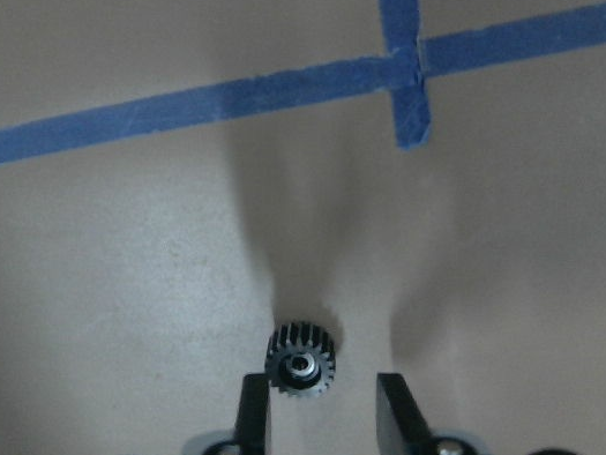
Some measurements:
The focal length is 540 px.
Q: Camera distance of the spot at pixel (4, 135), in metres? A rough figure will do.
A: Approximately 0.15 m.
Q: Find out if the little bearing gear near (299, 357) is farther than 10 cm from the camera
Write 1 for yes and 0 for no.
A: 1
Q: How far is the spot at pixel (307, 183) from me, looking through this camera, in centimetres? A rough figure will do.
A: Approximately 15 cm.
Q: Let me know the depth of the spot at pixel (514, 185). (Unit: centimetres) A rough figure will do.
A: Approximately 15 cm.
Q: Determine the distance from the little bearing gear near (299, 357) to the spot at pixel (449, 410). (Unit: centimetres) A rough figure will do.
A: Approximately 5 cm.
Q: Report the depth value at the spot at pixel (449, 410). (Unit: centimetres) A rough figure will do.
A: Approximately 18 cm.
